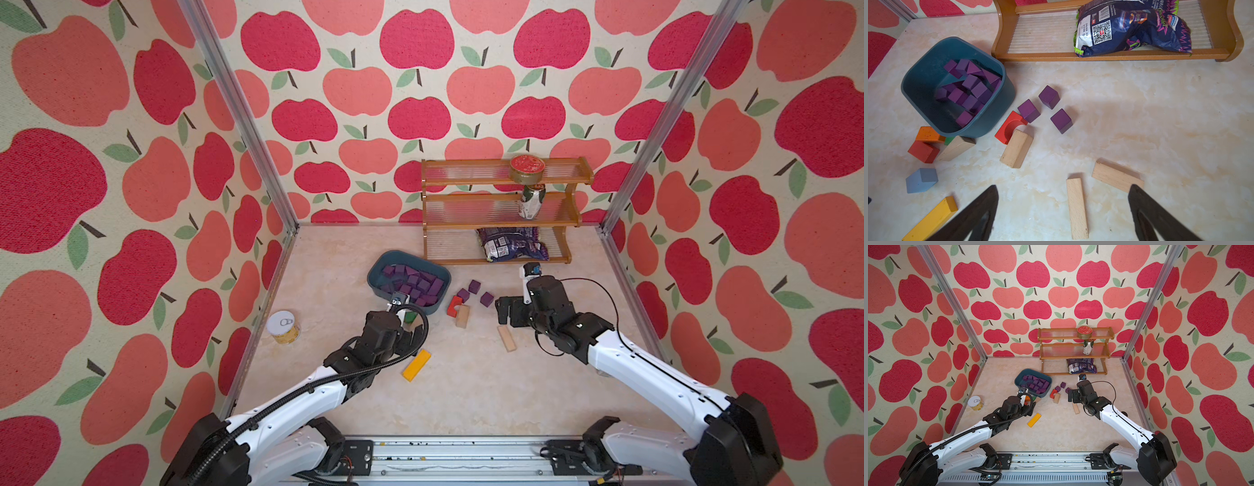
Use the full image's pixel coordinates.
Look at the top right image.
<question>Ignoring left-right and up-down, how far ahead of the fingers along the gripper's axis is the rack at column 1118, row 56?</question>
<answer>About 240 mm.</answer>
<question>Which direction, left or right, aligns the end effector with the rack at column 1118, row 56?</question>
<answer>Right.</answer>
